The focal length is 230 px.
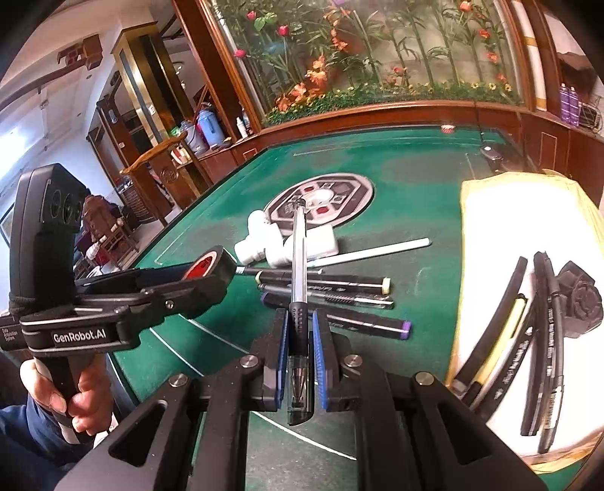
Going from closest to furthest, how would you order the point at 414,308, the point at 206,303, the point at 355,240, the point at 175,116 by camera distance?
the point at 206,303 < the point at 414,308 < the point at 355,240 < the point at 175,116

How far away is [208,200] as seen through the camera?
608 mm

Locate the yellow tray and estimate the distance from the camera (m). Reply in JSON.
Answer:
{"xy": [476, 204], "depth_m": 0.213}

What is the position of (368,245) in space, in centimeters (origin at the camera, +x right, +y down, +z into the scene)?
(7.8, -1.0, 26.1)

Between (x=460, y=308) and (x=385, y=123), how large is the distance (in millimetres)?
1248

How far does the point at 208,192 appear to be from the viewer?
643mm

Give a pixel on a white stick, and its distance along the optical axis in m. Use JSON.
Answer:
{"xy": [378, 251], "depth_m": 0.243}

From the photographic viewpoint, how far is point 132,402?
0.577 feet

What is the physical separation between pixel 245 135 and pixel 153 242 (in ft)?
4.491

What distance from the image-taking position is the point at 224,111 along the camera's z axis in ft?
4.867

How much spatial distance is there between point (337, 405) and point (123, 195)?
4879 mm

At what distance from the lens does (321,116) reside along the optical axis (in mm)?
1238

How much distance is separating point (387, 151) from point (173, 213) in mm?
3402

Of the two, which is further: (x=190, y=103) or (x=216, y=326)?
(x=190, y=103)

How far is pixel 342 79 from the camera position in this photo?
1.081 metres

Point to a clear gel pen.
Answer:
(298, 264)

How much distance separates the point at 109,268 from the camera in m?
2.670

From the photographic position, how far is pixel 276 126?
4.713 ft

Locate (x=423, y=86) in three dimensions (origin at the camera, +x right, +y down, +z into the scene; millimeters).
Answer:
(670, -922, 890)

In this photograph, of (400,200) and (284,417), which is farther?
(400,200)
